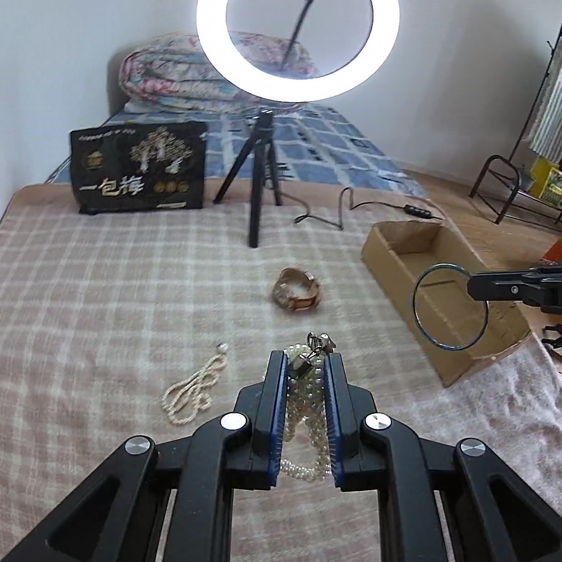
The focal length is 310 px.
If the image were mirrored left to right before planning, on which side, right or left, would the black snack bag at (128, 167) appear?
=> Right.
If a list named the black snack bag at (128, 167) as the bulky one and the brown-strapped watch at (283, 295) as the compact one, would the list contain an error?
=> No.
